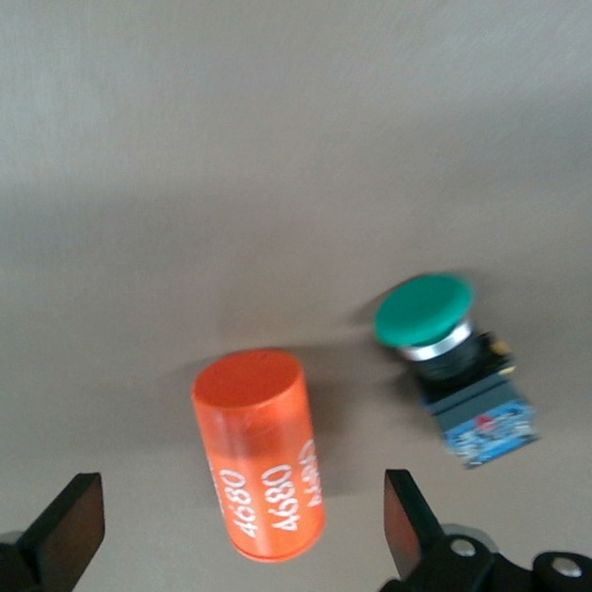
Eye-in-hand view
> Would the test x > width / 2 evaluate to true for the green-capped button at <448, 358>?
yes
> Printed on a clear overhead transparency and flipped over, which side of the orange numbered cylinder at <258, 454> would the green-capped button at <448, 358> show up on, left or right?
left
